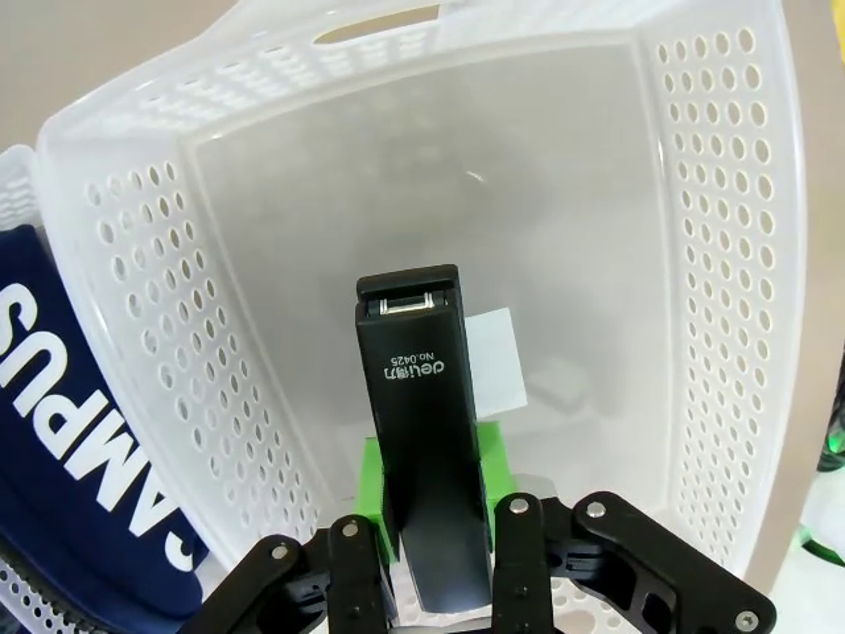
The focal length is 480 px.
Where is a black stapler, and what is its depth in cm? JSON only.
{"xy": [425, 436], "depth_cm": 13.1}
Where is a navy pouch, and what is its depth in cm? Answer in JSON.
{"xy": [73, 476], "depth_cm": 15.5}
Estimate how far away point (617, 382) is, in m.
0.219
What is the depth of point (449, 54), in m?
0.155
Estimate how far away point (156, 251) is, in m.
0.142
